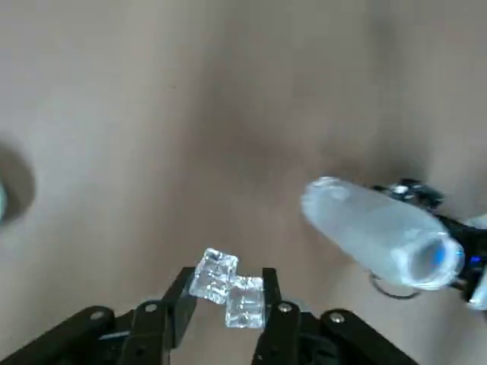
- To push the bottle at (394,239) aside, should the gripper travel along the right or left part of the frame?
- Right
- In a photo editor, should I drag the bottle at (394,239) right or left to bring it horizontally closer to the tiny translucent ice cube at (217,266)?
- Left
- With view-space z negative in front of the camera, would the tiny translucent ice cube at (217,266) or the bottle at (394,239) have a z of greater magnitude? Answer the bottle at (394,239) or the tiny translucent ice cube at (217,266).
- The bottle
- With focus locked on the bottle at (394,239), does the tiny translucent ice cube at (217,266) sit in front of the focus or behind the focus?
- In front of the focus
